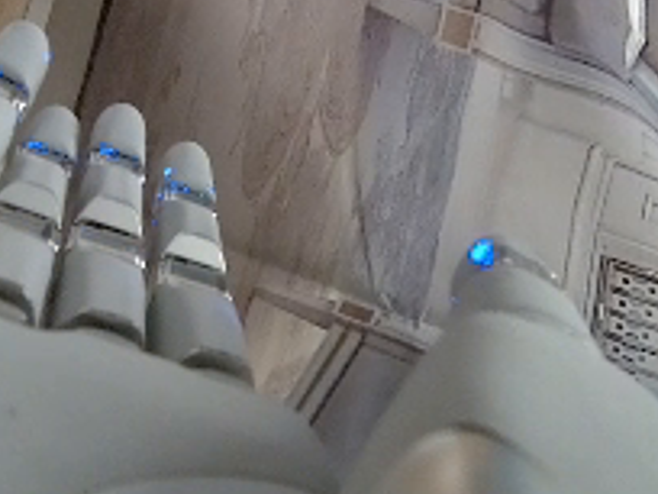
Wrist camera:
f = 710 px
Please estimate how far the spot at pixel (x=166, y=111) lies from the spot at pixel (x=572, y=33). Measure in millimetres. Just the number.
277
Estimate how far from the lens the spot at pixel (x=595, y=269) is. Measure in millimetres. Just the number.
487
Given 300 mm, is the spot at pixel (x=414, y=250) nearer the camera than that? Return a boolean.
False
